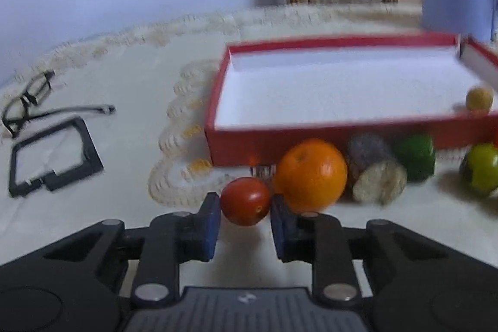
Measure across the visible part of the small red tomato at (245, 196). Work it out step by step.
True span ~ 2.4 cm
Edges: (245, 176), (245, 227)
Span in the image = 227 - 176 = 51 px
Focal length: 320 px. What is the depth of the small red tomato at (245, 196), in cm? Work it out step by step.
Distance from the camera = focal length * true span / span in the image = 320 * 2.4 / 51 = 15.1 cm
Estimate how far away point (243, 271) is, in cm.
15.5
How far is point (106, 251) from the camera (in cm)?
7.5
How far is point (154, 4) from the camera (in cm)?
91.0
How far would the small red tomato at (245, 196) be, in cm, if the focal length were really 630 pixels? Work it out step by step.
Distance from the camera = focal length * true span / span in the image = 630 * 2.4 / 51 = 29.6 cm
